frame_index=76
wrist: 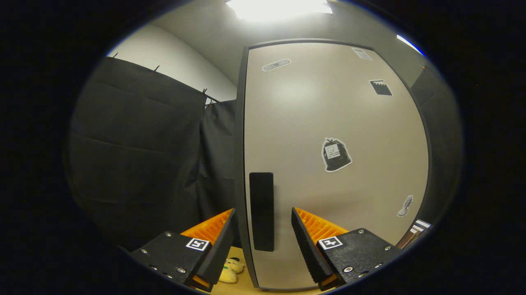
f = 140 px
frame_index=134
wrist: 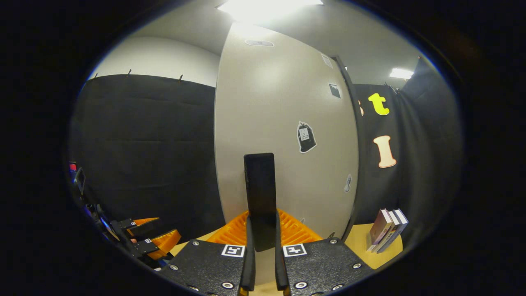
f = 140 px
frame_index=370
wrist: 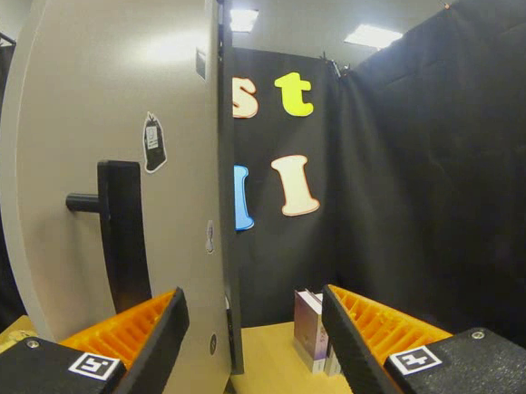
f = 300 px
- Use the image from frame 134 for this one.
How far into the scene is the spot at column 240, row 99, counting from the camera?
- ~12.9 cm
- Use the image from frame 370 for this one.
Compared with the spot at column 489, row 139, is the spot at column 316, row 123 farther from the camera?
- yes
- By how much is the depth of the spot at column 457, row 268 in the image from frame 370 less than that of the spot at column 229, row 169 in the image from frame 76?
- 38.7 cm
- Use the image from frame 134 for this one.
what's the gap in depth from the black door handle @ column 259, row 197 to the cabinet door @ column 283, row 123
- ~2.6 cm
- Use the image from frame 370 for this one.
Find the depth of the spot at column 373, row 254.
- ~101.1 cm
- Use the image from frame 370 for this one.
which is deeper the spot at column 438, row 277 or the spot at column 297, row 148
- the spot at column 297, row 148
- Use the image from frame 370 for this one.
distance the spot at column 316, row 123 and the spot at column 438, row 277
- ~83.5 cm
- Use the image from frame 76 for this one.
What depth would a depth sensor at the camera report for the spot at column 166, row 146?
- ~92.2 cm
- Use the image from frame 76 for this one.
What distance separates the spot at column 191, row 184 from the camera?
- ~102.1 cm
